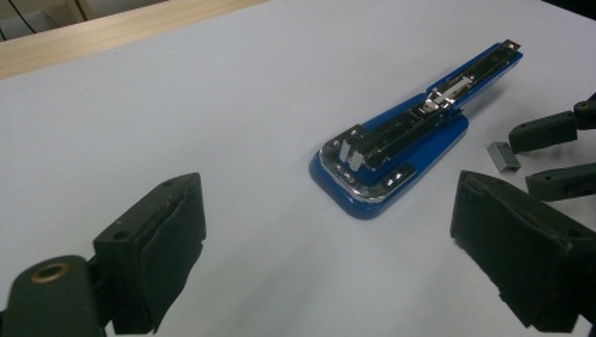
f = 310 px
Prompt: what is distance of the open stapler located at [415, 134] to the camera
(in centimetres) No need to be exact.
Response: 21 cm

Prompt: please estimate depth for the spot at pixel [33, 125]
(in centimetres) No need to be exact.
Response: 21 cm

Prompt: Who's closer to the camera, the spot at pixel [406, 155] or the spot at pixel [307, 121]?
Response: The spot at pixel [406, 155]

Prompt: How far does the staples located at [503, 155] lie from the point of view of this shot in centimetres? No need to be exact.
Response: 22 cm

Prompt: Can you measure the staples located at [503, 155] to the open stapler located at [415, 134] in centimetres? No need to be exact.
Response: 8 cm

